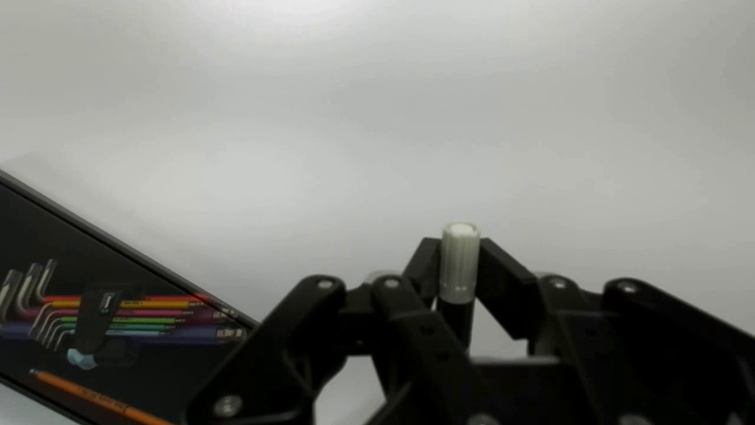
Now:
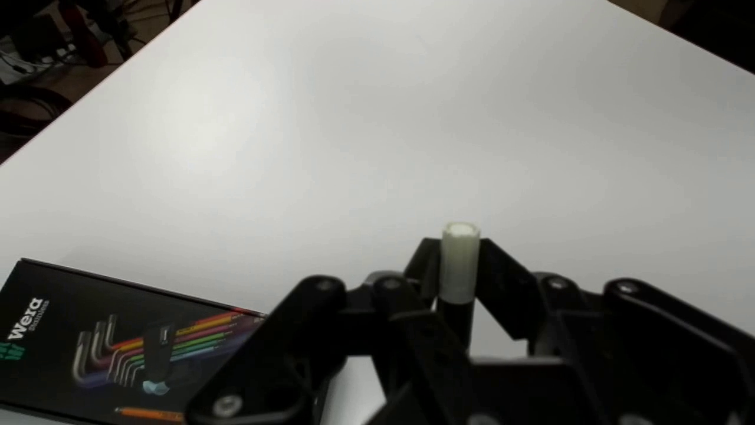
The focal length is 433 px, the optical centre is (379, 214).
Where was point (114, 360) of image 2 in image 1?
[41, 315]
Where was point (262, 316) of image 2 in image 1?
[224, 312]
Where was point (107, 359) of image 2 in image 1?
[33, 310]
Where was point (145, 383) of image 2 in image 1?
[71, 352]
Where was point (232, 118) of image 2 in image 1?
[265, 39]
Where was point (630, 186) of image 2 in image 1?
[687, 274]
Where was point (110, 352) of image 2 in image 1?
[39, 304]
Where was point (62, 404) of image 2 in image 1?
out of view
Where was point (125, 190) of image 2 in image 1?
[111, 94]
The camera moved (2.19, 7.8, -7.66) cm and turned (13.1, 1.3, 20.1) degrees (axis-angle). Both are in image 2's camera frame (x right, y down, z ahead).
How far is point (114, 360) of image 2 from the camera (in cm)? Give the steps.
Same point in image 1: (41, 315)
Lens distortion: small
Without the rotation = (41, 315) rotated by (-13.1, -1.3, -20.1) degrees = (65, 562)
Disparity in y = 562 - 360 = 202 px
Pixels from centre = 562 - 214 = 348 px
Depth = (focal length × move down - pixels from centre × move ahead) / disparity = (433 × 7.8 - 348 × (-7.66)) / 202 = (3377.4 - (-2665.68)) / 202 = 6043.08 / 202 = 29.9 cm
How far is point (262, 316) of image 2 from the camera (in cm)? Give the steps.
Same point in image 1: (224, 312)
Lens distortion: small
Without the rotation = (224, 312) rotated by (-13.1, -1.3, -20.1) degrees = (263, 480)
Disparity in y = 480 - 316 = 164 px
Pixels from centre = 480 - 214 = 266 px
Depth = (focal length × move down - pixels from centre × move ahead) / disparity = (433 × 7.8 - 266 × (-7.66)) / 164 = (3377.4 - (-2037.56)) / 164 = 5414.96 / 164 = 33.0 cm
